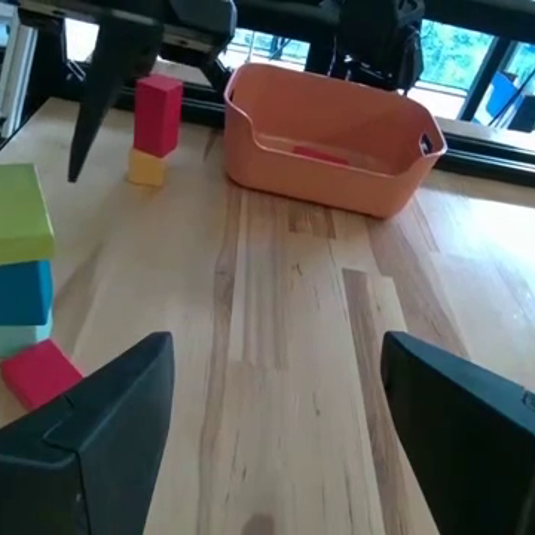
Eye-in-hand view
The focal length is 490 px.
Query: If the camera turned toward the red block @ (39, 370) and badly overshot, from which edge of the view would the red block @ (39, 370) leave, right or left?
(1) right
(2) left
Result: 1
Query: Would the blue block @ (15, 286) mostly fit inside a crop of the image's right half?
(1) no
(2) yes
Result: 1
